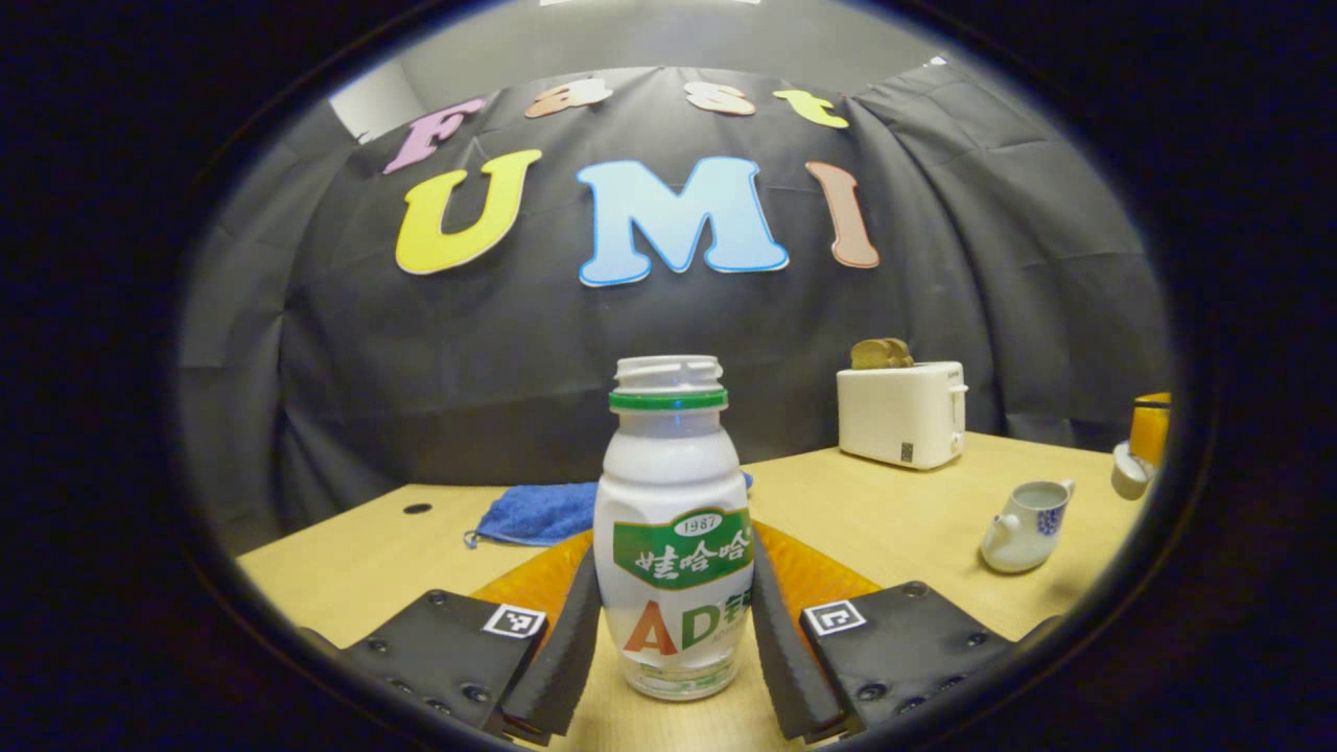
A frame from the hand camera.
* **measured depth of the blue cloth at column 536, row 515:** 353 millimetres
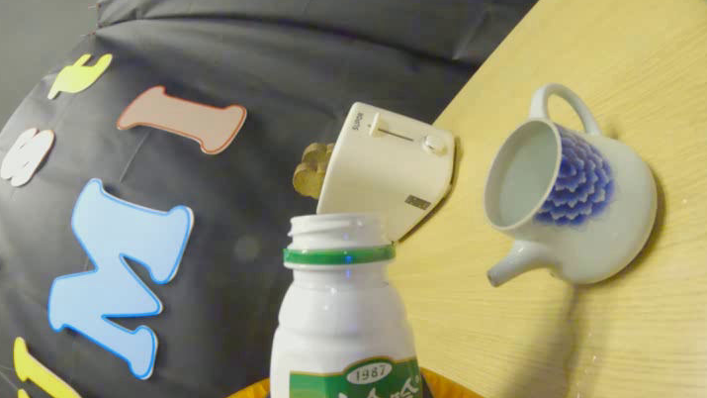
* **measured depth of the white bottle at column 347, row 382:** 89 millimetres
